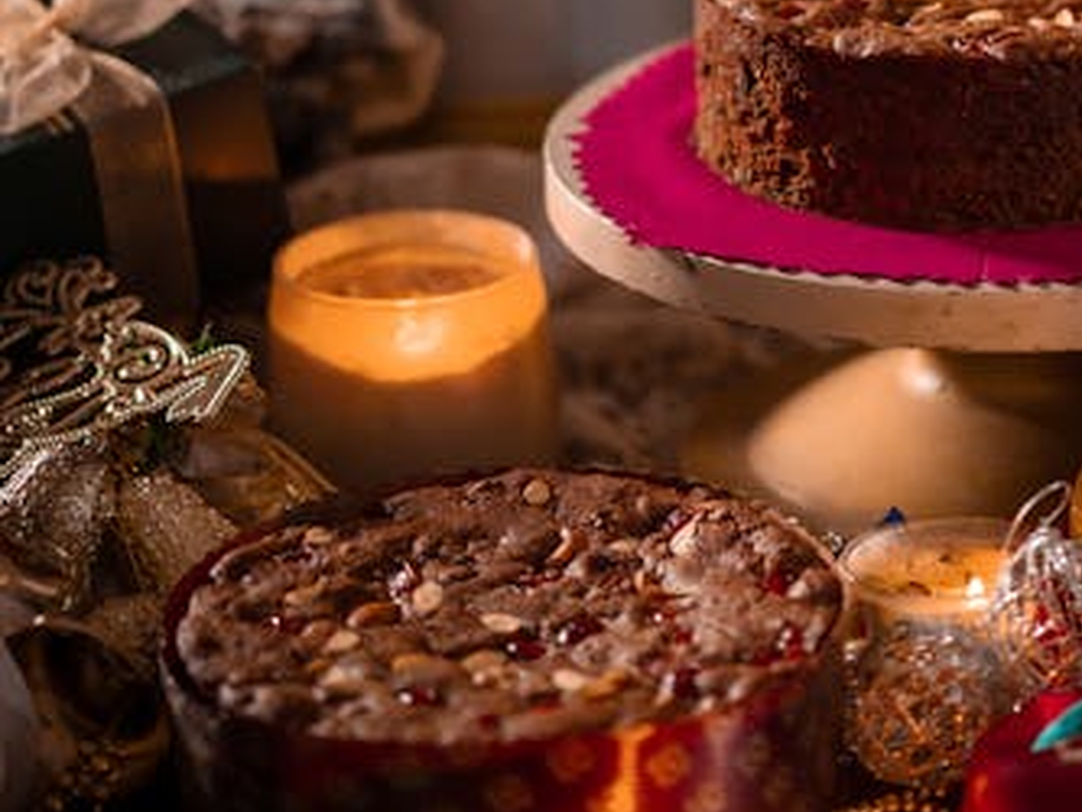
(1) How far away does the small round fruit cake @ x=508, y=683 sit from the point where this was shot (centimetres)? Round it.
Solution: 117
